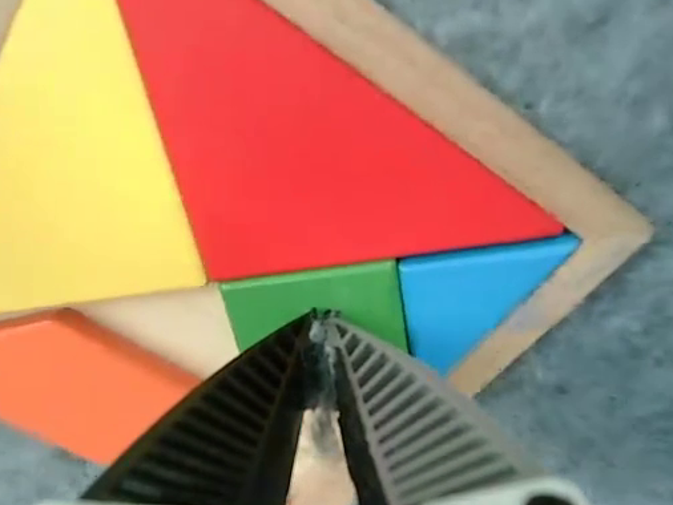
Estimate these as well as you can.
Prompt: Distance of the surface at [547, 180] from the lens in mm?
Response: 107 mm.

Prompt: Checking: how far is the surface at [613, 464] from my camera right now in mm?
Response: 140 mm.

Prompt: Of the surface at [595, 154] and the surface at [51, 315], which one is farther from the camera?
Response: The surface at [51, 315].

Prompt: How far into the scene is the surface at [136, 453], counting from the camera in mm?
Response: 88 mm.

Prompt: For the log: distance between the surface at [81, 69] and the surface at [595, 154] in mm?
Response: 91 mm.

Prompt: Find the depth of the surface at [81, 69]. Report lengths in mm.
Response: 107 mm.

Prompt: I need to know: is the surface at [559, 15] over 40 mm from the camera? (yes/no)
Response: Yes.

